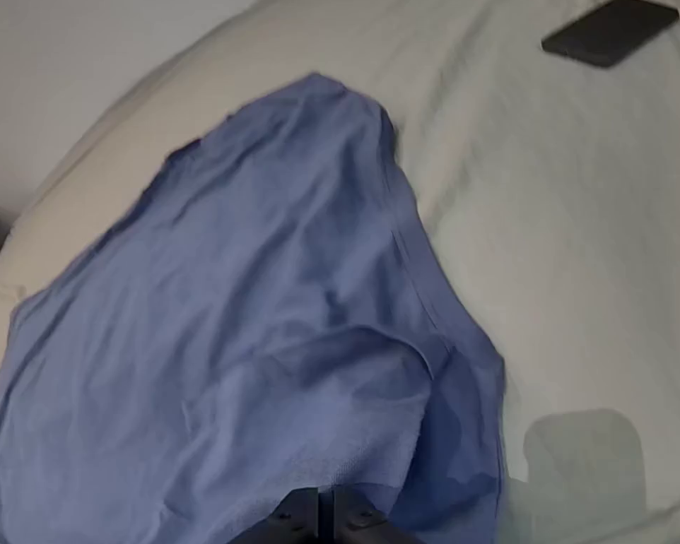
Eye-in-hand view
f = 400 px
The extra depth of the spot at pixel (105,256) over the spot at pixel (546,38) is 15.0 cm.
The distance between the camera and the spot at pixel (622,304) comes out to 16.2 cm.
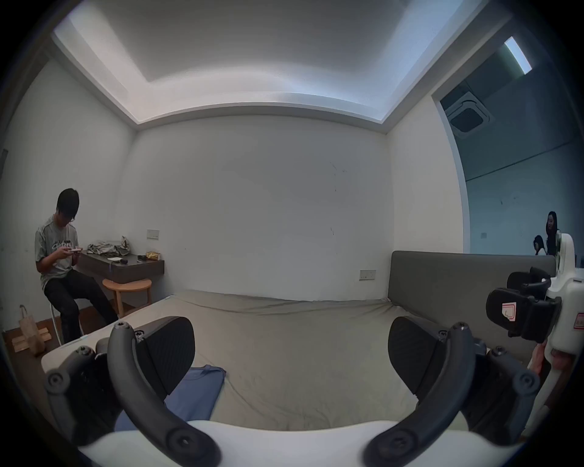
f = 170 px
The extra depth of the spot at pixel (369,194) over the spot at pixel (421,236) is 40.1 cm.
The distance between the camera and the spot at pixel (314,204) comes out to 153.5 cm.
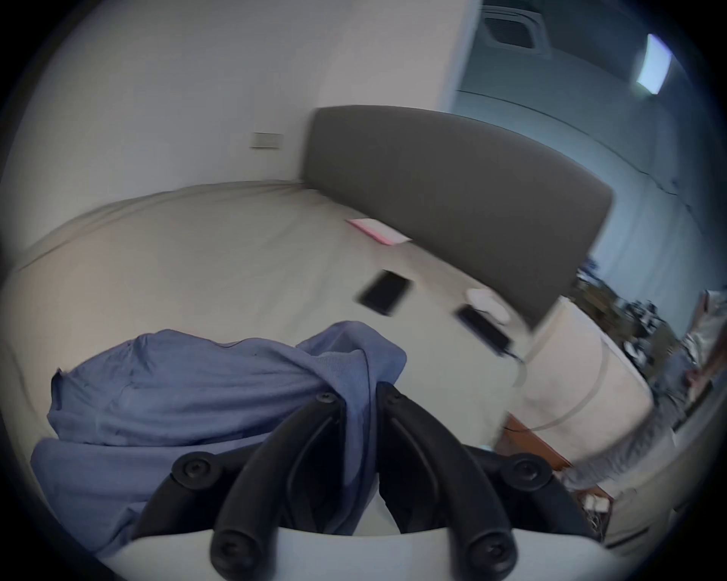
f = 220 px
The extra depth of the spot at pixel (404,213) over the spot at pixel (216,274) is 36.8 cm.
The distance between the camera and the spot at pixel (248,238) comes out to 49.2 cm.
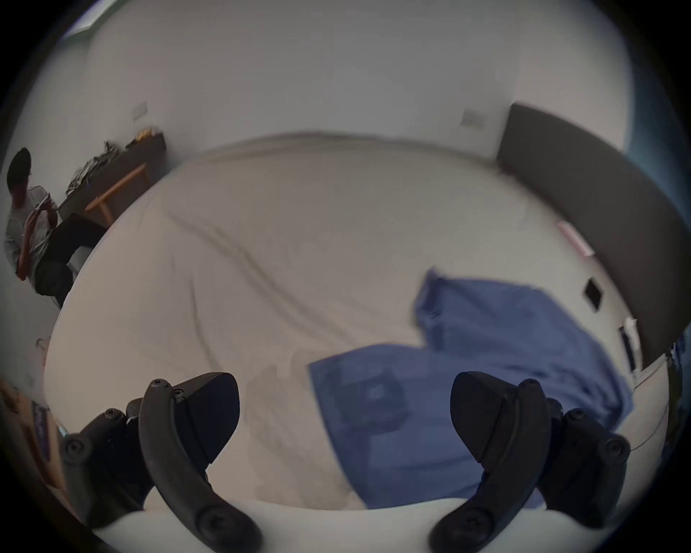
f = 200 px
The extra depth of the spot at pixel (490,125) over the spot at pixel (252,181) is 26.8 cm.
The distance between the camera and the spot at pixel (333,331) comes out to 20.2 cm.
